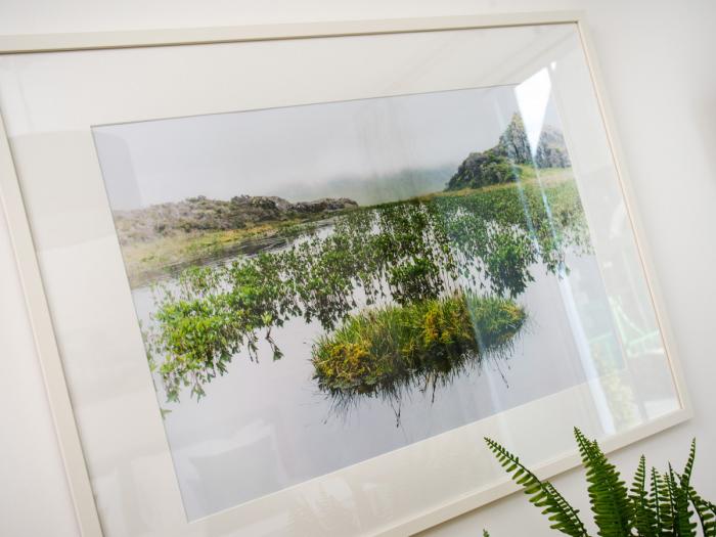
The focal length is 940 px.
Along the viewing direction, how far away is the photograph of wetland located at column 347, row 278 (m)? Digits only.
0.990
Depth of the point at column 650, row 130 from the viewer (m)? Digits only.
1.190
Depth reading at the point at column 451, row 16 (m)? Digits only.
1.083
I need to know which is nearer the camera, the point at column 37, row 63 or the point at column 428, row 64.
point at column 37, row 63
